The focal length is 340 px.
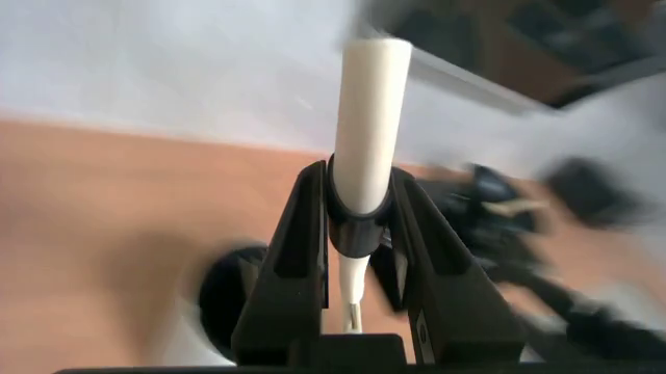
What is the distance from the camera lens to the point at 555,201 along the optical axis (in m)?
1.691

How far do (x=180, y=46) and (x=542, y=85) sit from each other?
0.879 metres

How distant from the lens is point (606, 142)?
5.534ft

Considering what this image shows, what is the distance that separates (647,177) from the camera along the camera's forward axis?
151.6cm

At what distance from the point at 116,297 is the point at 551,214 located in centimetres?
174.8

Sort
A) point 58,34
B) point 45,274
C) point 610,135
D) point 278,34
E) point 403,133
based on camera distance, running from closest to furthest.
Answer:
point 45,274 < point 58,34 < point 278,34 < point 403,133 < point 610,135

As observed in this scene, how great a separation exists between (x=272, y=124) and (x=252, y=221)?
28.5cm

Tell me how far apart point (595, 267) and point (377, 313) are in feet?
4.401

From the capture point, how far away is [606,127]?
5.025ft

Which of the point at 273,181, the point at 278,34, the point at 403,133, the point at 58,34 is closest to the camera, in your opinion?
the point at 58,34

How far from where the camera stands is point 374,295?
27.66 inches

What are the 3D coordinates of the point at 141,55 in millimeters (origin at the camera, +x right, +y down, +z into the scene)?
(-337, -245, 593)

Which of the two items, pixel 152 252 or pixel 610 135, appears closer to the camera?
pixel 152 252

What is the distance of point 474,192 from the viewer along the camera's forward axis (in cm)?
104.2

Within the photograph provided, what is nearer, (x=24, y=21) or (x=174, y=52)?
(x=24, y=21)

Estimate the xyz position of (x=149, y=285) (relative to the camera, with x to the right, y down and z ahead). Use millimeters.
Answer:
(-267, 139, 494)

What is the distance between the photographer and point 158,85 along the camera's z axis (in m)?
0.652

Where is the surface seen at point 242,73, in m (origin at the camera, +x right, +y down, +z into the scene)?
(-0.179, -0.247, 0.695)

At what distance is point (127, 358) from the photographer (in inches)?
16.64

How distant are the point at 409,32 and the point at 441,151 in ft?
2.308

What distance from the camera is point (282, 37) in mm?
663

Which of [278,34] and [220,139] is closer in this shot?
[278,34]

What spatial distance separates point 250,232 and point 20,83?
18.15 inches
